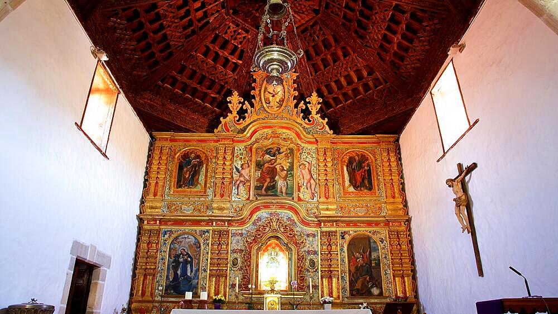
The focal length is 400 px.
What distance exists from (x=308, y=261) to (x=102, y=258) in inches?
202

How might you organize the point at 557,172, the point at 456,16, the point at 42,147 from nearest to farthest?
the point at 557,172
the point at 42,147
the point at 456,16

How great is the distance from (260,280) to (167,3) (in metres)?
7.24

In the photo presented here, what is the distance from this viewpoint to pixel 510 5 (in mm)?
6613

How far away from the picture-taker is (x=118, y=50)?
372 inches

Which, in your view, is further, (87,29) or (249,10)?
(249,10)

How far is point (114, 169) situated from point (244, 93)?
16.8ft

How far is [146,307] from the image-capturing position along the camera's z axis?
10.2 meters

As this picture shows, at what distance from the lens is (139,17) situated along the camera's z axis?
29.9 feet

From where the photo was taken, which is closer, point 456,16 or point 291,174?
point 456,16

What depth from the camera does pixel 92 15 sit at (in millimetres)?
8172

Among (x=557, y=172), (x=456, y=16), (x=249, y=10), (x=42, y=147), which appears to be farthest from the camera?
(x=249, y=10)

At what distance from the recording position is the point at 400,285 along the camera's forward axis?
10500mm

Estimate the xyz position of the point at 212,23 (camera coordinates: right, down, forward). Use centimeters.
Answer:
(-175, -353, 1060)

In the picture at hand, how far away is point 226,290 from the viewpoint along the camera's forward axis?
10.4 metres

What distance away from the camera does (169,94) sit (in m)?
11.8

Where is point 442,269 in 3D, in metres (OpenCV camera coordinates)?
(3.68, 2.53, 9.03)

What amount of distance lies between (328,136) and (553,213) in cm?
737

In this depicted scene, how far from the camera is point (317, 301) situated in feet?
33.9

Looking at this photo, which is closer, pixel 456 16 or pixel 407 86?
pixel 456 16

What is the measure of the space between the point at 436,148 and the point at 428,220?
5.99 ft

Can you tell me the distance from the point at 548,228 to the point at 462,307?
10.6 feet

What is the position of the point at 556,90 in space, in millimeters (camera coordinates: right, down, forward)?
(3764, -898, 5453)
